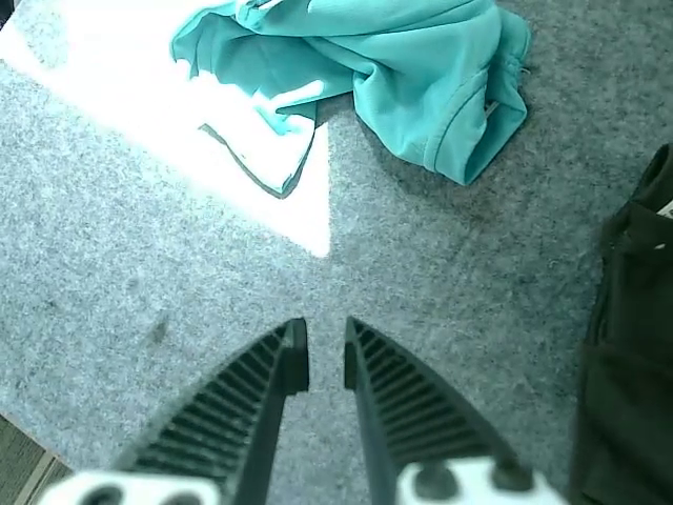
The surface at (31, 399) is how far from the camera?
31.2cm
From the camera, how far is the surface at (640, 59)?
28.8cm
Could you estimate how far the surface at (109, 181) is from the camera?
32.8cm
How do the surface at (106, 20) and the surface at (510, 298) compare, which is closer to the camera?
The surface at (510, 298)
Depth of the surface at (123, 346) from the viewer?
30.9cm
